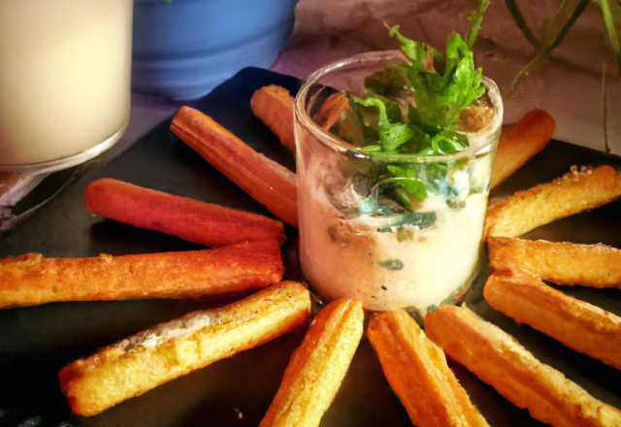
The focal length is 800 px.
Measure the golden breadstick near [180, 347] to the reddish-orange breadstick near [178, 215], straight line.
Just about 6.0 cm.
Measure the clear drinking glass near [371, 220] to the glass rim near [381, 154], straight line.
Just about 2.1 cm.
Give the true size of the glass rim near [381, 154] along its longest axis.
Probably 5.9 cm.
Identify whichever of the clear drinking glass near [371, 220] and the reddish-orange breadstick near [178, 215] lies farther from the camera.
The reddish-orange breadstick is further away.
For a two-finger grasp, how wide is the reddish-orange breadstick near [178, 215]?
It measures about 1.3 cm.
I'm wondering whether the clear drinking glass near [371, 220] is less wide than 4.3 cm.
no
